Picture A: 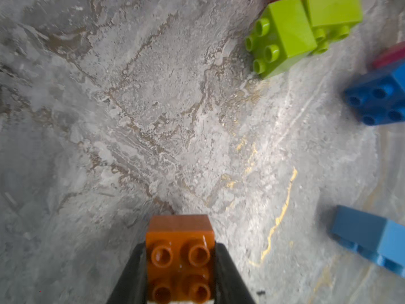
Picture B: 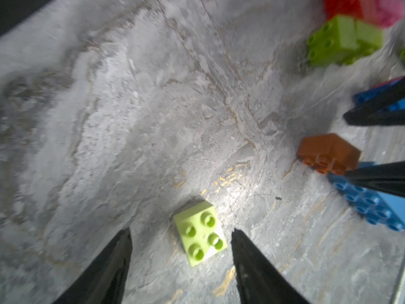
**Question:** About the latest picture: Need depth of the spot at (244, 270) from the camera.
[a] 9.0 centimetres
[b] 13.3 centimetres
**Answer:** [a]

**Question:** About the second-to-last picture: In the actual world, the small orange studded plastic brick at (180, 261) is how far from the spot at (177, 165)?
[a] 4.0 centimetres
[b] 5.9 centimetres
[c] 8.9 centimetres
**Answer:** [b]

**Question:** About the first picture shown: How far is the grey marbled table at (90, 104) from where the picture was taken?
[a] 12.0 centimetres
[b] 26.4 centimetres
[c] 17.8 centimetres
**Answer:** [a]

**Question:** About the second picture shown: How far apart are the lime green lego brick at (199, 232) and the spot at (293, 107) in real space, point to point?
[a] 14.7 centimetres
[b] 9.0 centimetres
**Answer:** [a]

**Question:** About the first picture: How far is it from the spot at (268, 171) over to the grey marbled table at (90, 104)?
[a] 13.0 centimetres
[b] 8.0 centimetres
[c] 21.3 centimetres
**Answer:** [a]

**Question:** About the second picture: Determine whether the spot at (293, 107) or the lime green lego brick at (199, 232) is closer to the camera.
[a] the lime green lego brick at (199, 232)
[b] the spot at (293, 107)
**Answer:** [a]

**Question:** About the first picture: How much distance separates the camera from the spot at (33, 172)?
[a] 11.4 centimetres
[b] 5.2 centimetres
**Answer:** [a]

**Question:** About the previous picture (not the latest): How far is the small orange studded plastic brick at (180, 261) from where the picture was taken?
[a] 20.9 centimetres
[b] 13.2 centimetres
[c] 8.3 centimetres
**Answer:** [c]

